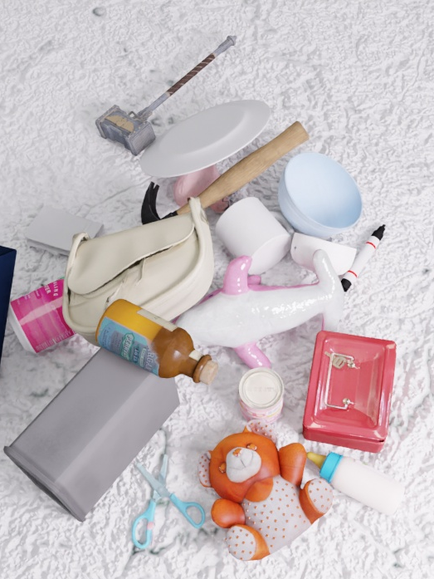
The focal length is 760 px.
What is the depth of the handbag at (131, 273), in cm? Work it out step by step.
Endpoints: (62, 297), (213, 250)
Real size ≈ 22.5 cm
Size in pixels = sqrt((213 - 62)^2 + (297 - 250)^2) = 158 px
Distance from the camera = focal length * real size / size in pixels = 760 * 22.5 / 158 = 108.2 cm
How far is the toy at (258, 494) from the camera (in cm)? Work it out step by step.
Endpoints: (222, 439), (293, 540)
Real size ≈ 17.2 cm
Size in pixels = sqrt((293 - 222)^2 + (540 - 439)^2) = 123 px
Distance from the camera = focal length * real size / size in pixels = 760 * 17.2 / 123 = 106.3 cm
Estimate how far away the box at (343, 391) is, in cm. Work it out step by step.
Endpoints: (359, 335), (342, 446)
Real size ≈ 16.5 cm
Size in pixels = sqrt((359 - 342)^2 + (446 - 335)^2) = 112 px
Distance from the camera = focal length * real size / size in pixels = 760 * 16.5 / 112 = 112.0 cm
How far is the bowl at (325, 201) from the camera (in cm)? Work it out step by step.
Endpoints: (320, 153), (320, 238)
Real size ≈ 14.0 cm
Size in pixels = 238 - 153 = 85 px
Distance from the camera = focal length * real size / size in pixels = 760 * 14.0 / 85 = 125.2 cm
